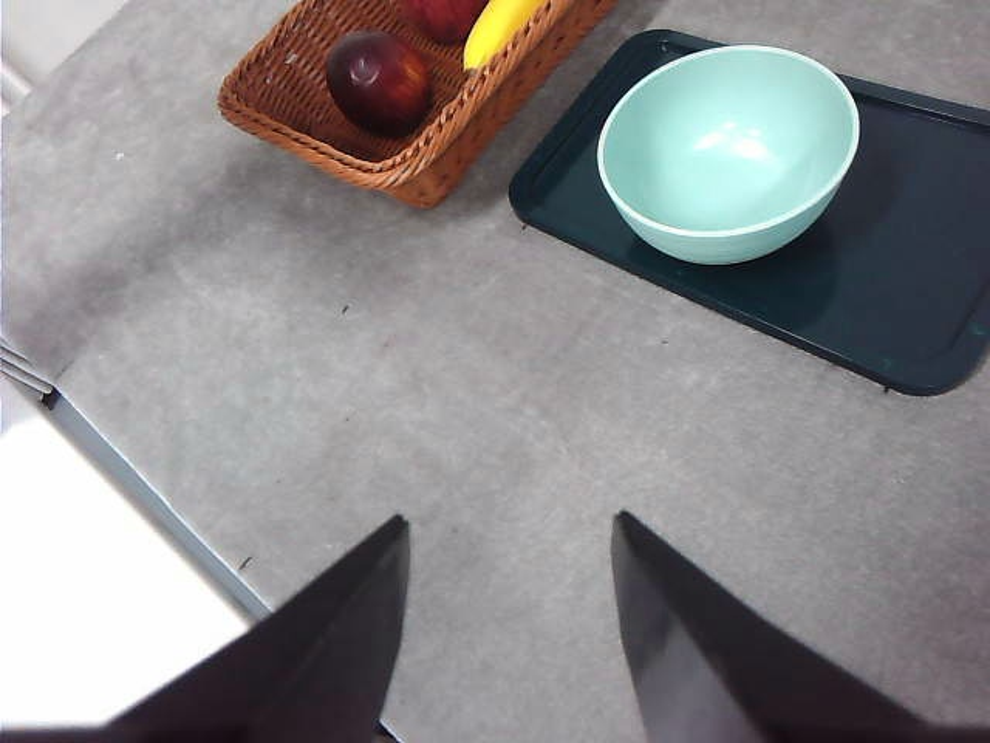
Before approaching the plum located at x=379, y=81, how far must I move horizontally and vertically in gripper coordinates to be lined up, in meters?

left 0.08 m, up 0.08 m

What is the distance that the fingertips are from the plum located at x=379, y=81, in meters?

about 0.38 m

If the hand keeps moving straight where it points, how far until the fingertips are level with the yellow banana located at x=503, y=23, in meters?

about 0.38 m

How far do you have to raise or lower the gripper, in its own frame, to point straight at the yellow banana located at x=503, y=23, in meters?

up 0.11 m

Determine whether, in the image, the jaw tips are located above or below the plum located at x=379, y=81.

below

